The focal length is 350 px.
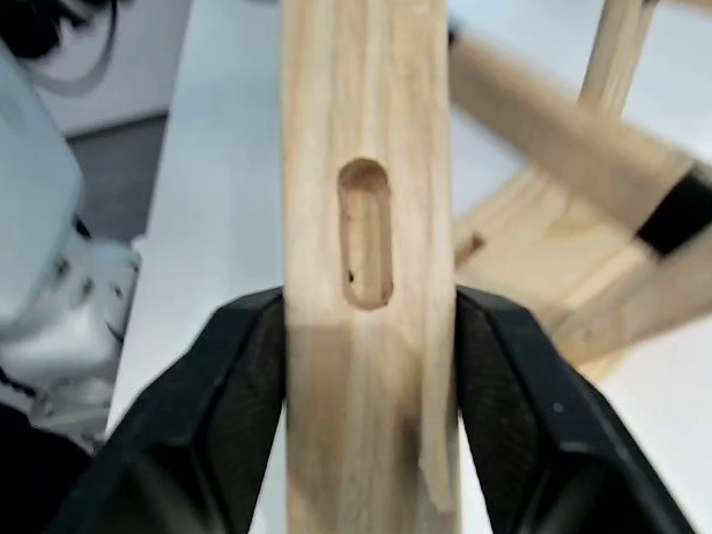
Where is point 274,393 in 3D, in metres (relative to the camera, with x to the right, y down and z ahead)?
(-0.018, 0.028, 0.077)

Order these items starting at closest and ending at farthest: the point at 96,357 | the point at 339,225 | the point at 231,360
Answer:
1. the point at 231,360
2. the point at 339,225
3. the point at 96,357

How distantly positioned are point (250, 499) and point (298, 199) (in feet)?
0.212

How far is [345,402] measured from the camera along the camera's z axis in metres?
0.079

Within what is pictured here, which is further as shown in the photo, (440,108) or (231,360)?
(440,108)

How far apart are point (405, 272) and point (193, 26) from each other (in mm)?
489

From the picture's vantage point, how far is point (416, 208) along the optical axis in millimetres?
84

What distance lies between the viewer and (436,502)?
78 mm

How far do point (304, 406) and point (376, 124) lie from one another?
0.069 meters

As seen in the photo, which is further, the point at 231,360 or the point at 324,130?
the point at 324,130

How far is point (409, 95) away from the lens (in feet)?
0.291

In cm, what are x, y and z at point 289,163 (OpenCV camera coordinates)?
(-1.6, -2.5, 8.8)

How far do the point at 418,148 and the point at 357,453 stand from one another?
7.3cm

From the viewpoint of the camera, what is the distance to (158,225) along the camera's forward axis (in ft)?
0.934

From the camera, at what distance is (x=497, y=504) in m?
0.062

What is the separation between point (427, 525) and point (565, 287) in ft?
0.605

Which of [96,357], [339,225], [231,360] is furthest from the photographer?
[96,357]

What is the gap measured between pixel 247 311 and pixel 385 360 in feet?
0.105

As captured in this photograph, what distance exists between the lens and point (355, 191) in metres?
0.093

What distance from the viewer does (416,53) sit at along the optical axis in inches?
3.59

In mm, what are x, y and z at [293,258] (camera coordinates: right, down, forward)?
(-15, -2, 84)

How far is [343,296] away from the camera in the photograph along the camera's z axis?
0.082 metres

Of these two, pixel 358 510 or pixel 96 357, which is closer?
pixel 358 510
